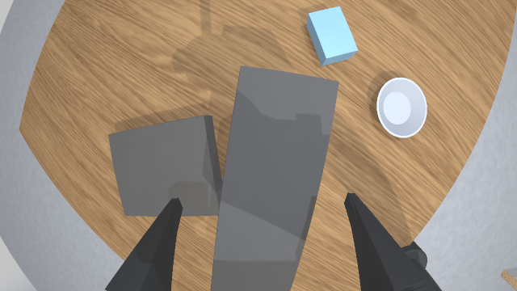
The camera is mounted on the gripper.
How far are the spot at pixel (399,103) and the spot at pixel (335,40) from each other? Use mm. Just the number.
143
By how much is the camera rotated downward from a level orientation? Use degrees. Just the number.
80
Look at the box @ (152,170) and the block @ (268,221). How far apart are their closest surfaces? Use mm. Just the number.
34
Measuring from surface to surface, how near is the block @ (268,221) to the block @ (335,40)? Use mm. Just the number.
58
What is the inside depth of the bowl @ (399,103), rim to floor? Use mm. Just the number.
21
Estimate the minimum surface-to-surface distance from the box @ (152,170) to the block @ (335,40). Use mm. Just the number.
186
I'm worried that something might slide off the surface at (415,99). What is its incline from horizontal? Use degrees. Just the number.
51
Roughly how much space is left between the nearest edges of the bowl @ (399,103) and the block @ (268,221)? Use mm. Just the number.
93
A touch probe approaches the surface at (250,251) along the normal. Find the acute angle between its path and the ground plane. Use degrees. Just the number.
90
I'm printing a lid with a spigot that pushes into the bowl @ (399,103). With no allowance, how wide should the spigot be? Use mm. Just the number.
84
